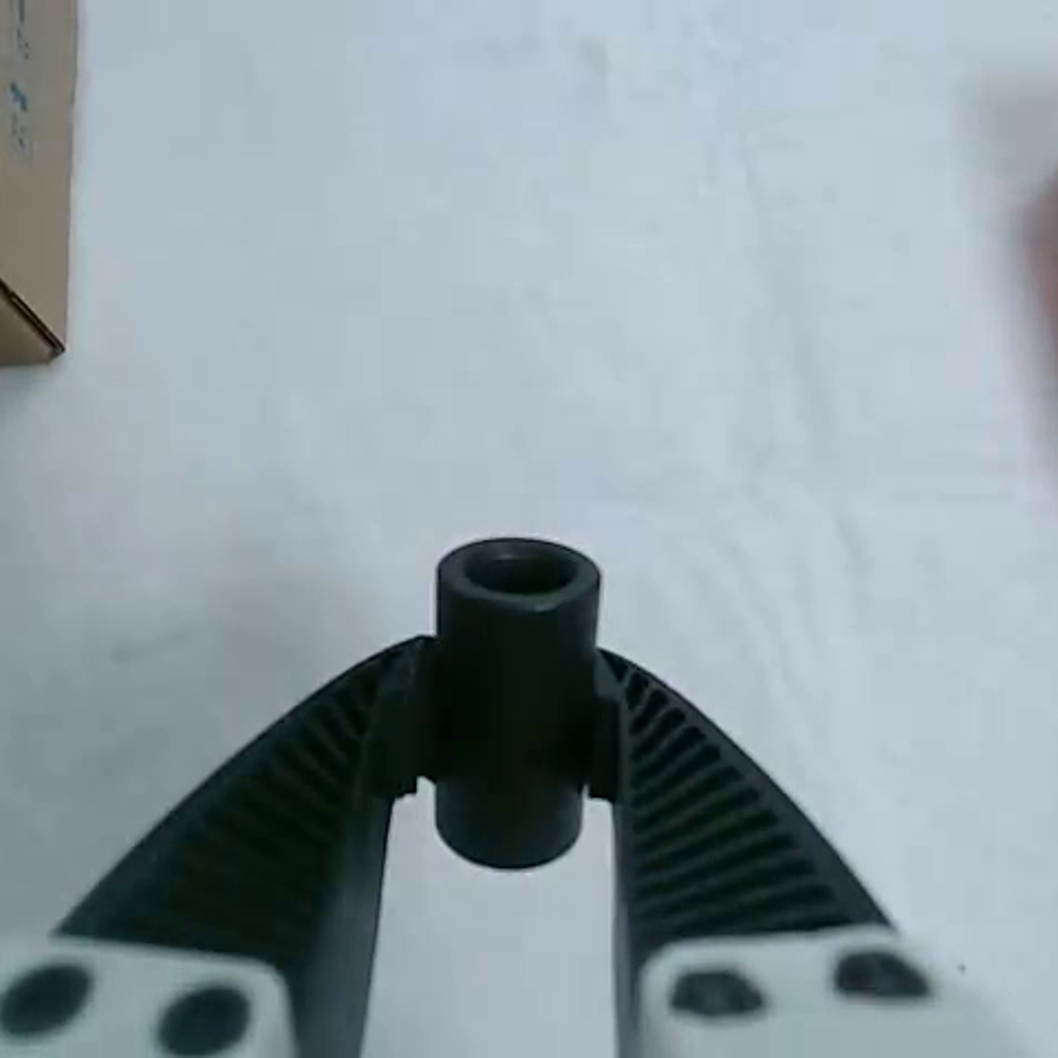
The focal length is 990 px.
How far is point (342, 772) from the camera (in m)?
0.106
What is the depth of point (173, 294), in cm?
22.1
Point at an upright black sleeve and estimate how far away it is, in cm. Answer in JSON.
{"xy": [516, 607], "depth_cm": 11.9}
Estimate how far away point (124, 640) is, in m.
0.198
